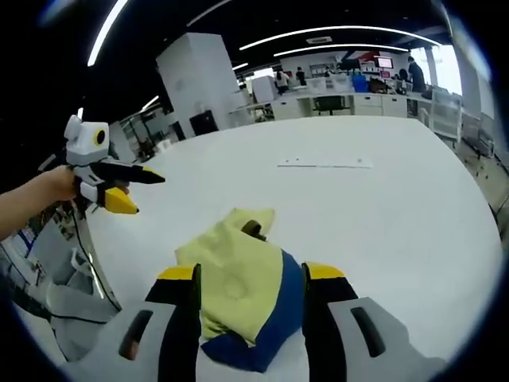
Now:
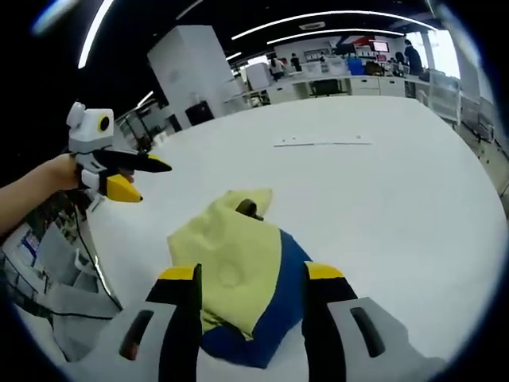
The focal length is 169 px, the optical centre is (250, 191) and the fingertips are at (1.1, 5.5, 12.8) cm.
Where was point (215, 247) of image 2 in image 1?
[223, 264]
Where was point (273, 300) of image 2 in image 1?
[274, 311]
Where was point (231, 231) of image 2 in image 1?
[237, 249]
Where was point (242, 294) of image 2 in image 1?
[246, 305]
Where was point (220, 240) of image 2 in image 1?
[228, 258]
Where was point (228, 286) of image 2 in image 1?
[233, 298]
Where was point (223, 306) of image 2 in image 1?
[227, 316]
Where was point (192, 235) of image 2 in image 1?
[200, 251]
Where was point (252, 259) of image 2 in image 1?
[256, 275]
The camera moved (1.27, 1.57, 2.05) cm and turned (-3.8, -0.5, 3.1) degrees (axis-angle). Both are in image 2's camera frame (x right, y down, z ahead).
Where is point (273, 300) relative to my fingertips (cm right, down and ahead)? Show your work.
Same point in image 1: (274, 311)
Lens distortion: too large to triangulate
Depth ≈ 14.7 cm
Right of the camera ≈ 2.3 cm
Down from the camera ≈ 11.3 cm
Offset = (right, down, depth) - fingertips = (2.3, 11.3, 14.7) - (1.1, 5.5, 12.8) = (1.2, 5.8, 1.9) cm
Between the fingers? no
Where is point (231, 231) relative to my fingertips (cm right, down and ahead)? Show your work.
Same point in image 1: (237, 249)
Lens distortion: small
Without the rotation = (237, 249) rotated by (3.8, 0.5, -3.1) degrees = (242, 237)
Shift in x = 242 - 231 = 11 px
Pixels from centre = 242 - 250 = -8 px
Depth = (focal length × move right - pixels from centre × move ahead) / shift = (169 × 1.27 - (-8) × 2.05) / 11 = (214.63 - (-16.4)) / 11 = 231.03 / 11 = 21.0 cm
Right of the camera ≈ -2.5 cm
Down from the camera ≈ 5.1 cm
Offset = (right, down, depth) - fingertips = (-2.5, 5.1, 21.0) - (1.1, 5.5, 12.8) = (-3.6, -0.4, 8.2) cm
Between the fingers? no
